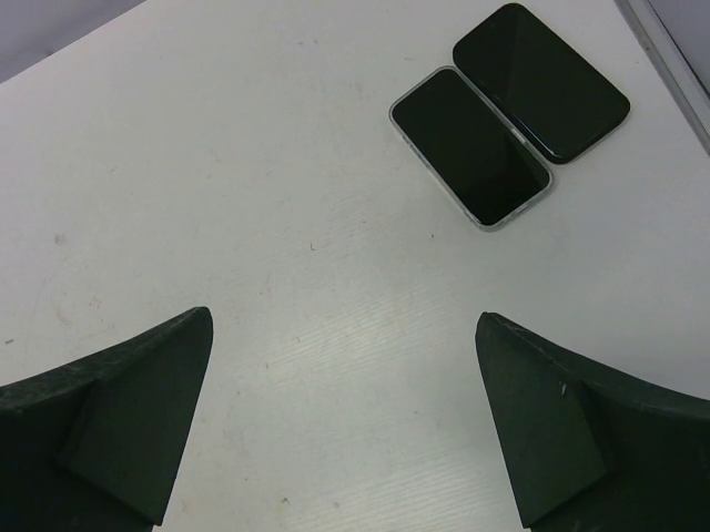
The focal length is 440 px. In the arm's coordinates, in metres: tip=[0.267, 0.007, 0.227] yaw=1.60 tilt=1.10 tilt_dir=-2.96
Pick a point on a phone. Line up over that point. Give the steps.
Phone: pixel (558, 100)
Going straight down, the gripper lands at: (427, 341)
Offset right in the image ~ 0.117 m
Offset up in the image ~ 0.195 m
Image right, in the arm's axes = (cos(yaw), sin(yaw)) = (cos(1.60), sin(1.60)) = (-0.029, 1.000)
Image up, in the arm's axes = (-sin(yaw), cos(yaw)) = (-1.000, -0.029)
Move = offset right * image right + offset up * image up = 0.117 * (-0.029, 1.000) + 0.195 * (-1.000, -0.029) = (-0.198, 0.111) m
New position = tip + move = (0.267, 0.007) + (-0.198, 0.111) = (0.069, 0.118) m
Distance to move = sqrt((-0.198)**2 + 0.111**2) = 0.227 m
Lined up before the move (within 0.02 m)? 0.227 >= 0.02, so no
